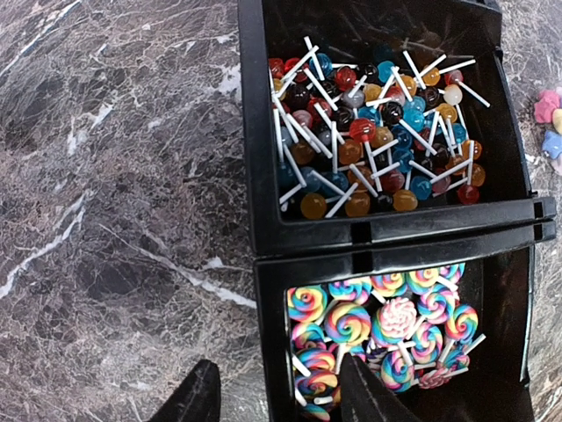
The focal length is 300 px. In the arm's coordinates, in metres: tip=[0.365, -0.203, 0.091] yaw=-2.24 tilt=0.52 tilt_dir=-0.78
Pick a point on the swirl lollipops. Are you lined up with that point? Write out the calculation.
Swirl lollipops: pixel (386, 321)
Going straight down, the gripper lands at: (279, 368)
Offset right in the image ≈ 0.065 m
Offset up in the image ≈ -0.003 m
Image right, in the arm's axes = (cos(yaw), sin(yaw)) = (cos(-2.24), sin(-2.24)) = (-0.620, -0.784)
Image up, in the arm's axes = (-sin(yaw), cos(yaw)) = (0.784, -0.620)
Move = offset right · image right + offset up · image up = 0.065 · (-0.620, -0.784) + (-0.003) · (0.784, -0.620) = (-0.043, -0.049) m
Target = tip + move = (0.365, -0.203) + (-0.043, -0.049) = (0.322, -0.252) m
Length of the move = √((-0.043)² + (-0.049)²) = 0.065 m
Lined up (within 0.02 m)? 0.065 ≥ 0.02, so no
